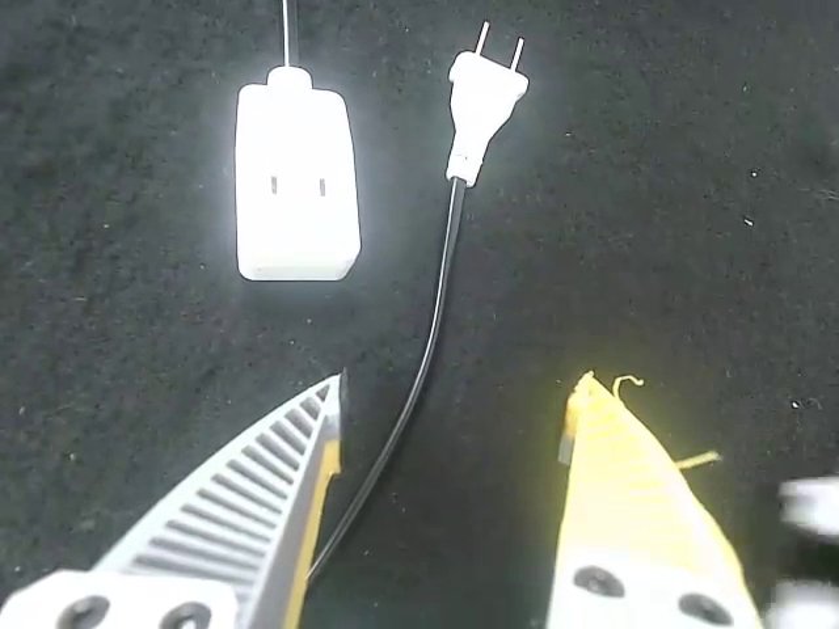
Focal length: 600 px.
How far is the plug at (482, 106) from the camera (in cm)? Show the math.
True size: about 2.0 cm
Edge pixels: (453, 90), (505, 119)
Size in pixels = sqrt((505 - 453)^2 + (119 - 90)^2) = 60 px
Distance from the camera = focal length * true size / size in pixels = 600 * 2.0 / 60 = 20.0 cm
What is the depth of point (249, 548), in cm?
8.4
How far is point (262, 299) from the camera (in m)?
0.165
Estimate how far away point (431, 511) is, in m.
0.160
